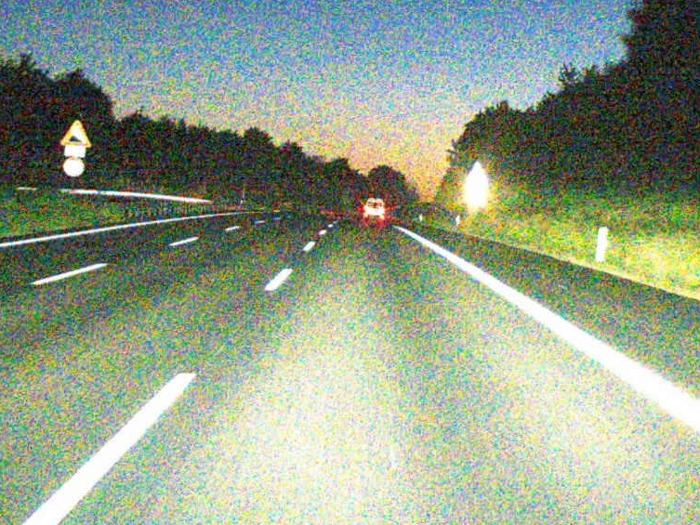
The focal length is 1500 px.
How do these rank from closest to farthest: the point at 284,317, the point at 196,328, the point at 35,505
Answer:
the point at 35,505, the point at 196,328, the point at 284,317

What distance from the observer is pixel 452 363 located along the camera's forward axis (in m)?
13.8

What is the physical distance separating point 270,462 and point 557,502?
1853mm

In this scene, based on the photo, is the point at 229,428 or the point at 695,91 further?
the point at 695,91

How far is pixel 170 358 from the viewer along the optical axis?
45.9 ft

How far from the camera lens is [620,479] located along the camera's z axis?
8272mm

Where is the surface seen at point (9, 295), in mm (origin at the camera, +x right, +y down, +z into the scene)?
(-4859, 441, 21724)

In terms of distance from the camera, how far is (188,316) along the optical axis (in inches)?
728

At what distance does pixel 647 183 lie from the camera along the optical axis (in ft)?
158

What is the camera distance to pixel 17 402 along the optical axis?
11.0 meters

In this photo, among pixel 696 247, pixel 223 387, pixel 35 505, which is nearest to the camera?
pixel 35 505

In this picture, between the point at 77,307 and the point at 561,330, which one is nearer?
the point at 561,330

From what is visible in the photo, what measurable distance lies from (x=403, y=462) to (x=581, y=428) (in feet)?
6.32

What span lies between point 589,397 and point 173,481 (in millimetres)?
4546

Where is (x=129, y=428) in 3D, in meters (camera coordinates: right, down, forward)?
(-1.42, 1.02, 9.79)

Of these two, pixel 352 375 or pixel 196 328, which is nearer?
pixel 352 375

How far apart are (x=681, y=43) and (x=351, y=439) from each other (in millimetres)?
51387

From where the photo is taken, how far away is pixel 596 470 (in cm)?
847

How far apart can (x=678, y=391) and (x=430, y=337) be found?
4.73m

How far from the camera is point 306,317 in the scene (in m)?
18.8

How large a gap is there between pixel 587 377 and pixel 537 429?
3029 millimetres

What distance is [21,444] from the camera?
361 inches

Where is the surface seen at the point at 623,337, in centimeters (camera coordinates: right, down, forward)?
(301, 79, 1648)
